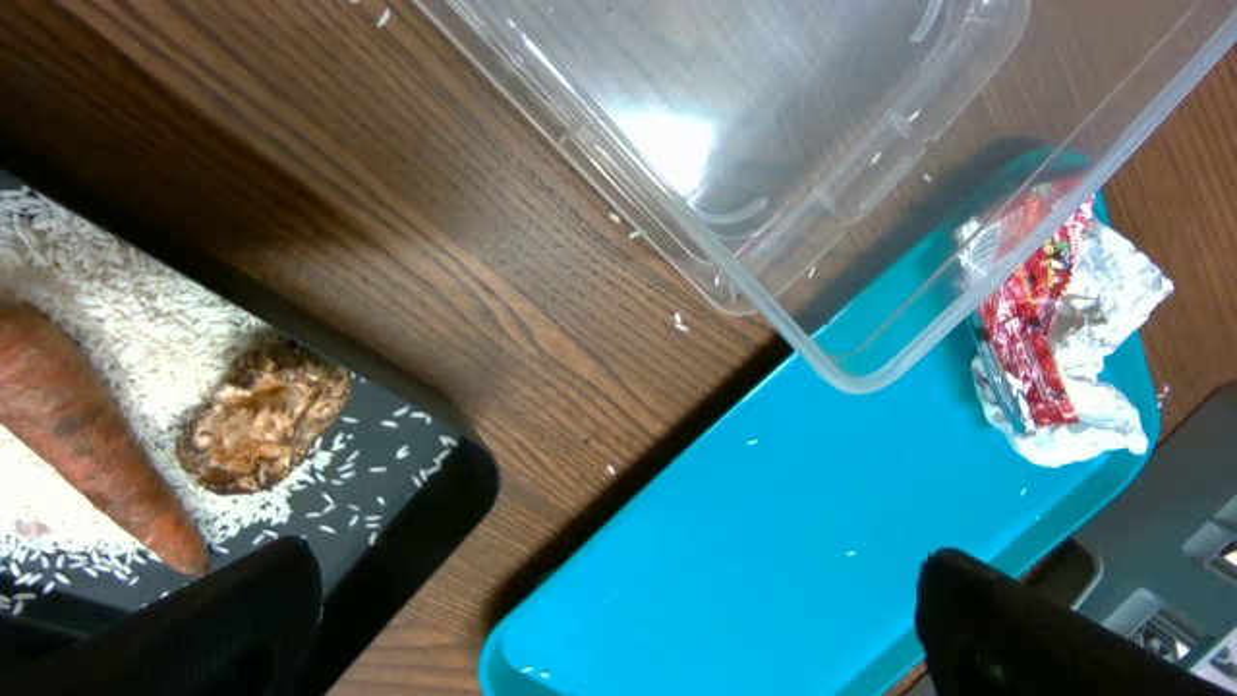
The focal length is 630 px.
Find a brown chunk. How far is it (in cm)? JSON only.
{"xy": [273, 408], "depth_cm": 21.8}
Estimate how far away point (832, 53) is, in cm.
25.7
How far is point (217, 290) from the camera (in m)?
0.197
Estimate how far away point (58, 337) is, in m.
0.195
